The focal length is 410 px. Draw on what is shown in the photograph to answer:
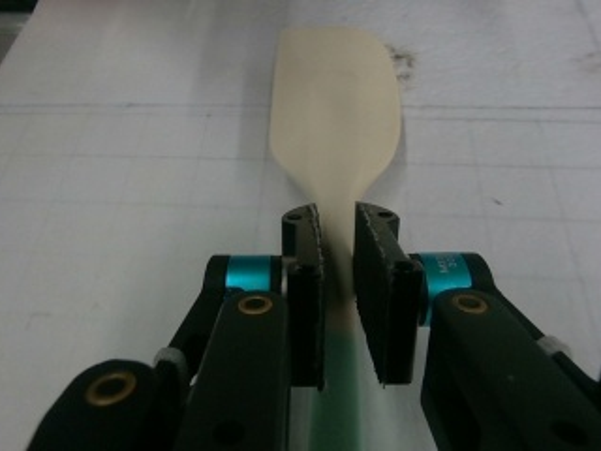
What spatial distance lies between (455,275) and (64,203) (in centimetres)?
12.3

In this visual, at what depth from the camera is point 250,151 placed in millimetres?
141

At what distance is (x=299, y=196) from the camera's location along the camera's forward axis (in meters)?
0.124

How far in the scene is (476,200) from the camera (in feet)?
0.423

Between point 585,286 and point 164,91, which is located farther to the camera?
point 164,91

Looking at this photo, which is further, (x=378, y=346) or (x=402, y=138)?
(x=402, y=138)

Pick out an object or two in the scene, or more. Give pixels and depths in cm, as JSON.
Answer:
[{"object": "pale wooden spatula", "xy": [335, 104], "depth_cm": 13.4}]

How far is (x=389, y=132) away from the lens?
0.130 meters

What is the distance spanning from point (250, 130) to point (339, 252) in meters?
0.065

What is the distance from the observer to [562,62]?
15.6 centimetres

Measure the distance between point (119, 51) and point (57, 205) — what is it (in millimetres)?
75

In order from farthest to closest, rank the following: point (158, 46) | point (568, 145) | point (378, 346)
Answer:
point (158, 46) > point (568, 145) > point (378, 346)

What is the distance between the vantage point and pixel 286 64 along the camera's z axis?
15.2 centimetres

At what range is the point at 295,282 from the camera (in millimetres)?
72

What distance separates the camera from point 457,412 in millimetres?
63

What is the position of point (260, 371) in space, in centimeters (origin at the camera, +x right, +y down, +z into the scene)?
(-0.5, 1.9, 5.2)

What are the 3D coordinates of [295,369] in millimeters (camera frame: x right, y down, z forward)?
(-1, 27, 76)

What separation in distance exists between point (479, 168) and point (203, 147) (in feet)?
0.307
